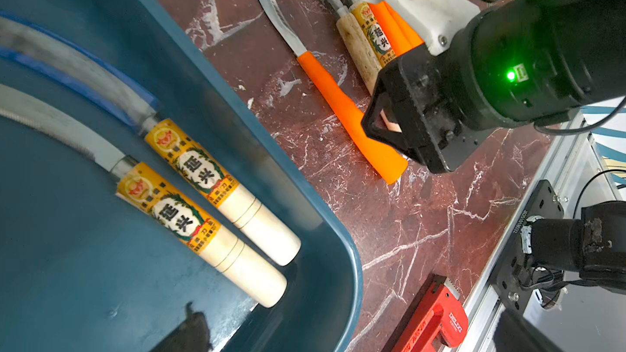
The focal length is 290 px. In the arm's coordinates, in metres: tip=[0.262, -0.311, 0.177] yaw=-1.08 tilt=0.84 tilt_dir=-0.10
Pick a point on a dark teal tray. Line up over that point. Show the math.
Dark teal tray: at (68, 283)
Where the gripper would land: (252, 267)
Error right in the picture: about -0.099 m
Error up in the picture: about -0.004 m
Picture right, in the arm's axes = (cos(yaw), sin(yaw)) = (cos(-1.08), sin(-1.08)) = (0.471, -0.882)
Picture up, in the arm's axes = (-sin(yaw), cos(yaw)) = (0.882, 0.471)
Move = error right * picture right + error up * picture up = -0.099 * (0.471, -0.882) + (-0.004) * (0.882, 0.471) = (-0.050, 0.085) m
Target = tip + move = (0.262, -0.311) + (-0.050, 0.085) = (0.212, -0.226) m
Distance to move = sqrt((-0.050)^2 + 0.085^2) = 0.099 m
Lined up already (within 0.02 m)? 0.099 >= 0.02, so no
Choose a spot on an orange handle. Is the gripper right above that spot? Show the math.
Orange handle: at (389, 164)
Where the gripper would land: (252, 267)
Error right in the picture: about 0.132 m
Error up in the picture: about 0.082 m
Picture right, in the arm's axes = (cos(yaw), sin(yaw)) = (cos(-1.08), sin(-1.08)) = (0.471, -0.882)
Picture up, in the arm's axes = (-sin(yaw), cos(yaw)) = (0.882, 0.471)
Move = error right * picture right + error up * picture up = 0.132 * (0.471, -0.882) + 0.082 * (0.882, 0.471) = (0.134, -0.078) m
Target = tip + move = (0.262, -0.311) + (0.134, -0.078) = (0.396, -0.389) m
Distance to move = sqrt(0.134^2 + (-0.078)^2) = 0.155 m
Lined up (within 0.02 m)? 0.155 >= 0.02, so no
